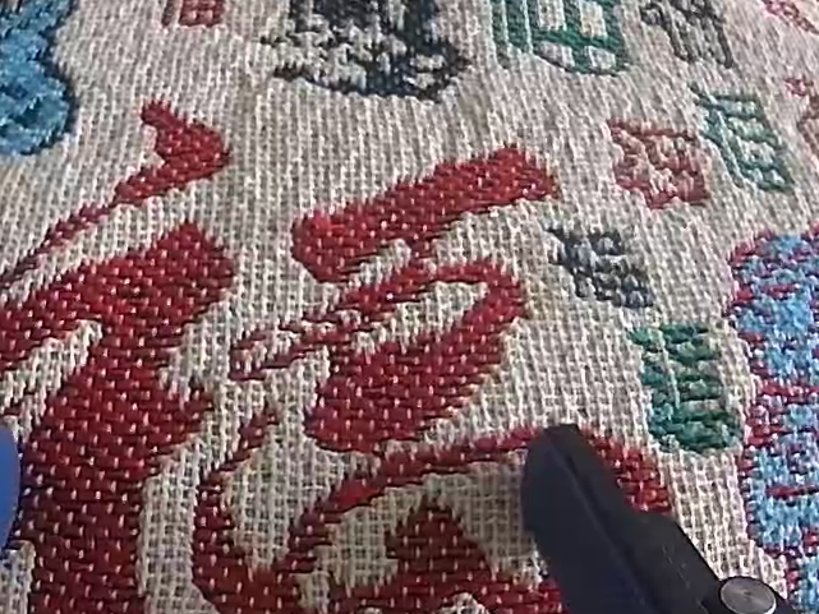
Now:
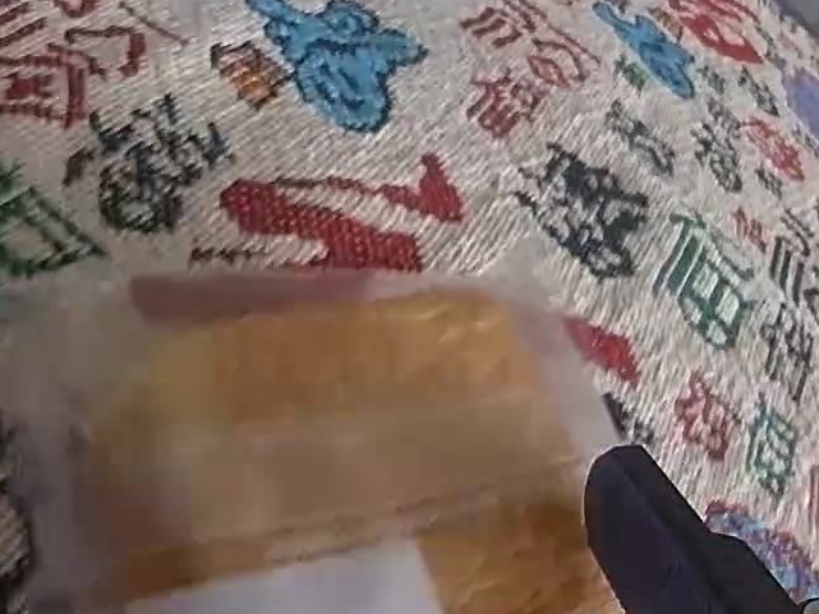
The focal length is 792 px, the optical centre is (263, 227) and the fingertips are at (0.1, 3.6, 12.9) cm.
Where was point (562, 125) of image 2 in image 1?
out of view
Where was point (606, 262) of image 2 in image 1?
[429, 72]
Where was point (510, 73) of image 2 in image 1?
out of view
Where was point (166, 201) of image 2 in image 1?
out of view
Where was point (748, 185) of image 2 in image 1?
out of view
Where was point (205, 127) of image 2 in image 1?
out of view
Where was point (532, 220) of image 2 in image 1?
[313, 90]
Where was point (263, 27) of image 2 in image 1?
out of view
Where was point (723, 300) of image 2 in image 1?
[582, 15]
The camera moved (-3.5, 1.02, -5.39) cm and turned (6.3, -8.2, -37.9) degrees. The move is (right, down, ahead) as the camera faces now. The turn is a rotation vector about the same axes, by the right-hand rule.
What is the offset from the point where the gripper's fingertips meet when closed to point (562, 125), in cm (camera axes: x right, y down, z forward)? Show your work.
Same point in image 1: out of view, so can't triangulate
Depth ≈ 24.8 cm
Right of the camera ≈ 10.0 cm
Down from the camera ≈ -3.4 cm
From the fingertips = (right, down, depth) - fingertips = (10.0, -3.4, 24.8) - (0.1, 3.6, 12.9) = (9.9, -7.0, 11.9) cm
Would the fingertips close on that exact spot? no
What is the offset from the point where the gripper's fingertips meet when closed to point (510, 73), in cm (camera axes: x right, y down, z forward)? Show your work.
Same point in image 1: out of view, so can't triangulate
Depth ≈ 25.4 cm
Right of the camera ≈ 8.3 cm
Down from the camera ≈ -5.2 cm
From the fingertips = (right, down, depth) - fingertips = (8.3, -5.2, 25.4) - (0.1, 3.6, 12.9) = (8.2, -8.8, 12.5) cm
Would the fingertips close on that exact spot? no
